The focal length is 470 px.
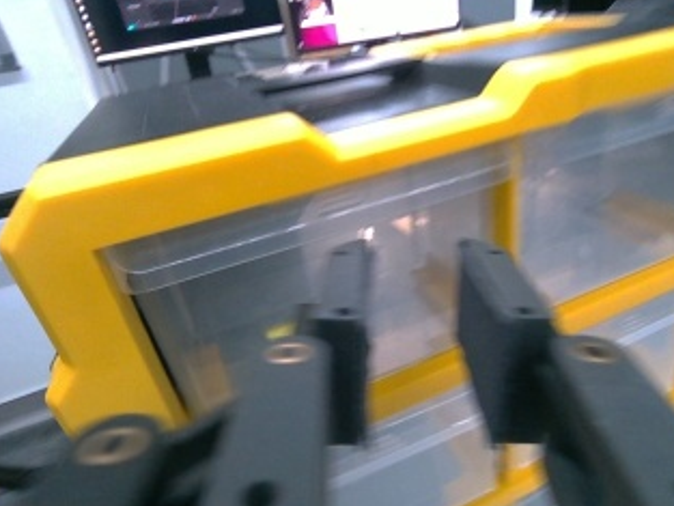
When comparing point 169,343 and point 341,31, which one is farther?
point 341,31

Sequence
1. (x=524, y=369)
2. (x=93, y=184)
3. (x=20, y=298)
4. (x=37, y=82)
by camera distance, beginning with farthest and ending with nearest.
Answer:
(x=20, y=298)
(x=37, y=82)
(x=93, y=184)
(x=524, y=369)

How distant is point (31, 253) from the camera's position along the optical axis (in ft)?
0.337

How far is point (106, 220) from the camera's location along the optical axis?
0.347ft

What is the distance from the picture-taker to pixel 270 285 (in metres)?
0.138

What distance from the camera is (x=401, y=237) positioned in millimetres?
151

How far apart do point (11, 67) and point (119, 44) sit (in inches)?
18.00

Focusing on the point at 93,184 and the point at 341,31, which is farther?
the point at 341,31

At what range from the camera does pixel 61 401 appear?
0.386 feet

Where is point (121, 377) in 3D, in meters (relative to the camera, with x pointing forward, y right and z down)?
(0.121, -0.054, 0.031)

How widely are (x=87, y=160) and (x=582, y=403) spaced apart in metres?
0.109

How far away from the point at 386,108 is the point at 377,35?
1.681 m

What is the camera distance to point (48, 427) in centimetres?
139.7

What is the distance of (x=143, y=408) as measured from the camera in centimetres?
12.6

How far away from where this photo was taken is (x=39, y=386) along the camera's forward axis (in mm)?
1391

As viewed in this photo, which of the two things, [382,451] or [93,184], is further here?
[382,451]

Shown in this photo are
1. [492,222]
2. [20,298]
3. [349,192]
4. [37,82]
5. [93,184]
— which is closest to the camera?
[93,184]

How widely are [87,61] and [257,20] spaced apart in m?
0.541

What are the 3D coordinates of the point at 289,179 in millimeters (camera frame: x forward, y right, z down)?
(116, -11, -18)

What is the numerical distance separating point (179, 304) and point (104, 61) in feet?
5.258

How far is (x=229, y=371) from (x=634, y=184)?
0.546ft

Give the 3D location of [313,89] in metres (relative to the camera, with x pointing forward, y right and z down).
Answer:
(0.179, -0.009, -0.063)

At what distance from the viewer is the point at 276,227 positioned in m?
0.122
